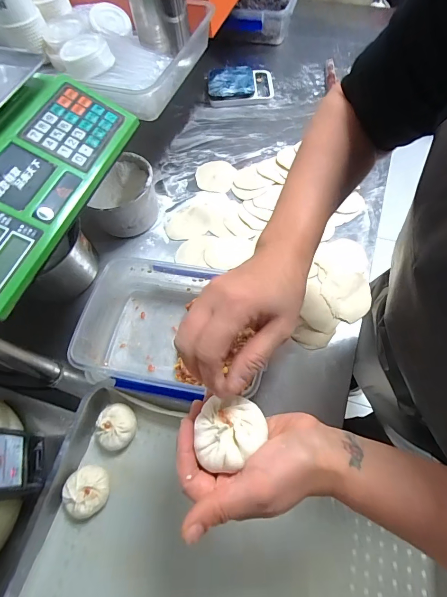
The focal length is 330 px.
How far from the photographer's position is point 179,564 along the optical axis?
0.49 meters

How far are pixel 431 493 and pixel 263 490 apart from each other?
13.8cm

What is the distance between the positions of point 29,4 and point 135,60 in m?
0.24

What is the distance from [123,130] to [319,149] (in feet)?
1.01

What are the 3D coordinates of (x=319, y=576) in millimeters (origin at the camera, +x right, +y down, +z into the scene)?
(129, 367, 471)

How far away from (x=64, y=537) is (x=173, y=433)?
0.656ft

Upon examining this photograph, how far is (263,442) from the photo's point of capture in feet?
0.93

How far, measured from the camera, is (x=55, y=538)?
525 mm

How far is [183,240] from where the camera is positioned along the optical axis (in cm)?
73.0

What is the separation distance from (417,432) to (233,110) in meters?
0.87

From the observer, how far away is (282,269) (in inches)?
10.95

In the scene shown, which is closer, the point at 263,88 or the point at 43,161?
the point at 43,161

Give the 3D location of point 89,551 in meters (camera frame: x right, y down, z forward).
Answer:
(-0.189, 0.357, 0.519)

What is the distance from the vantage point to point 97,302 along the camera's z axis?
609 mm

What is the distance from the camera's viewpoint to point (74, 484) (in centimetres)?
51.1

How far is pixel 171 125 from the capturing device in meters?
0.91

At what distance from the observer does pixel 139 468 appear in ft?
1.82

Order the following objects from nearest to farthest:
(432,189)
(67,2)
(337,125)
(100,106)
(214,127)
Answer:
(432,189) < (337,125) < (100,106) < (67,2) < (214,127)

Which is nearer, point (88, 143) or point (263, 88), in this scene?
point (88, 143)

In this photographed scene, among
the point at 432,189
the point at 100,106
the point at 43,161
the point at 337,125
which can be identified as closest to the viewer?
the point at 432,189

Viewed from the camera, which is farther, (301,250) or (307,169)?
(307,169)

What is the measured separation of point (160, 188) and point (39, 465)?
59.7 centimetres

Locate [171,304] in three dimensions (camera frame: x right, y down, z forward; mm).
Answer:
(-100, 8, 664)
